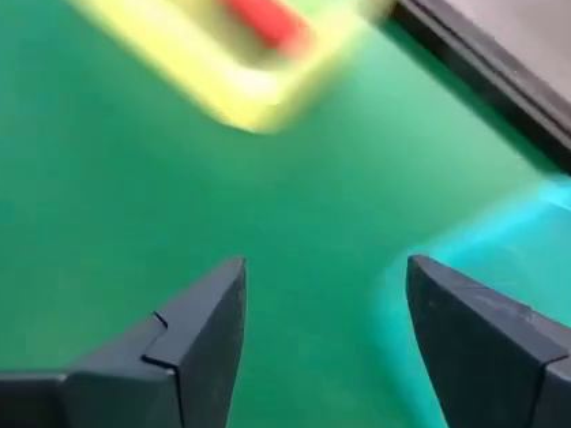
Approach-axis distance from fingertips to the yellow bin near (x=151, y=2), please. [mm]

Roughly 164 mm.

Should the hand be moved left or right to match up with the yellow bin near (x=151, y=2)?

For the yellow bin near (x=151, y=2), it's left.

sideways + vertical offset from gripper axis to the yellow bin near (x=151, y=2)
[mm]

Shift 89 mm left and 75 mm up.

